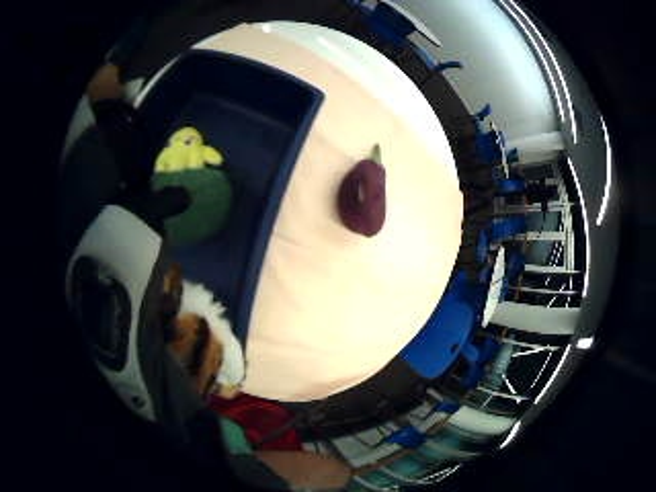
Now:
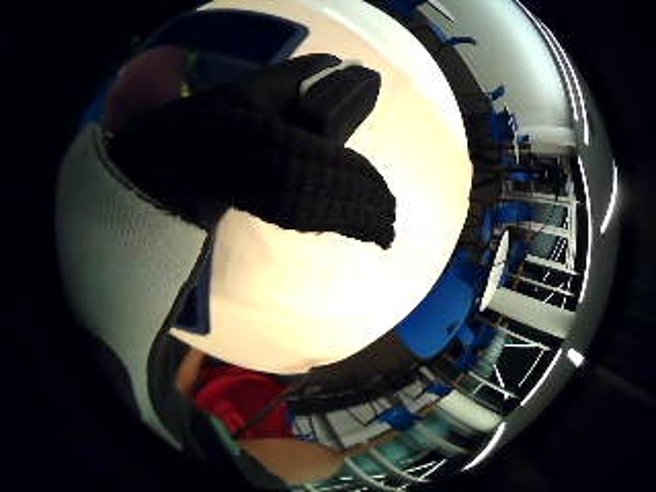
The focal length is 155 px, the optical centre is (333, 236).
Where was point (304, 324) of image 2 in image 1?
[318, 355]
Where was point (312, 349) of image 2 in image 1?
[326, 375]
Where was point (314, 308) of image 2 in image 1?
[328, 340]
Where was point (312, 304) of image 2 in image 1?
[326, 337]
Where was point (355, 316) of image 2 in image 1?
[364, 345]
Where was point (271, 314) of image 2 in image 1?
[290, 347]
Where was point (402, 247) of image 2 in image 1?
[404, 280]
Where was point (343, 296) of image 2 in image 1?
[353, 328]
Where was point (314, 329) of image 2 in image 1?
[327, 358]
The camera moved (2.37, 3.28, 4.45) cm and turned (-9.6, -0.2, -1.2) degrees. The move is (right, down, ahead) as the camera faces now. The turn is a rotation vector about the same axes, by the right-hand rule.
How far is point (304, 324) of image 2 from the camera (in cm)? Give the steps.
In image 1: (318, 355)
Lens distortion: too large to triangulate
Depth by eye ≈ 29.4 cm
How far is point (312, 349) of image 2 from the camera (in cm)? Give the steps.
In image 1: (326, 375)
Lens distortion: too large to triangulate
Depth by eye ≈ 32.0 cm
